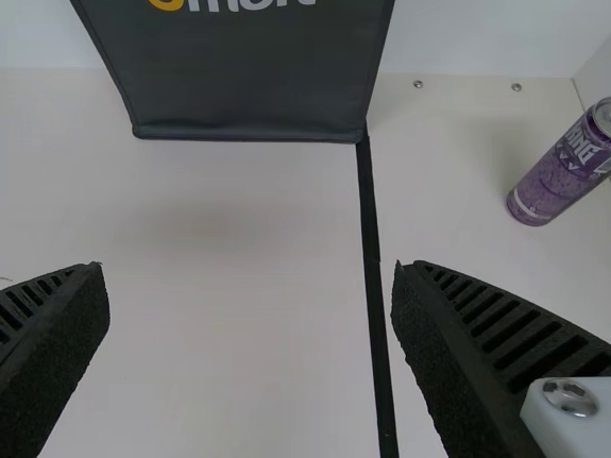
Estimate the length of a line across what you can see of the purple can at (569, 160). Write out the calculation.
True span ≈ 5.6 cm
Endpoints: (554, 146), (596, 185)
Span in pixels = sqrt((596 - 554)^2 + (185 - 146)^2) = 57 px
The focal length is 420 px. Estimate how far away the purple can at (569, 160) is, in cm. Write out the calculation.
Depth = focal length * true span / span in pixels = 420 * 5.6 / 57 = 41.3 cm
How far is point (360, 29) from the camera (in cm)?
40.1
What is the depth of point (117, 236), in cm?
47.9
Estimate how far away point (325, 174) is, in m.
0.520
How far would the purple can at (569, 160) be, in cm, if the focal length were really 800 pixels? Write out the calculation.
Depth = focal length * true span / span in pixels = 800 * 5.6 / 57 = 78.6 cm
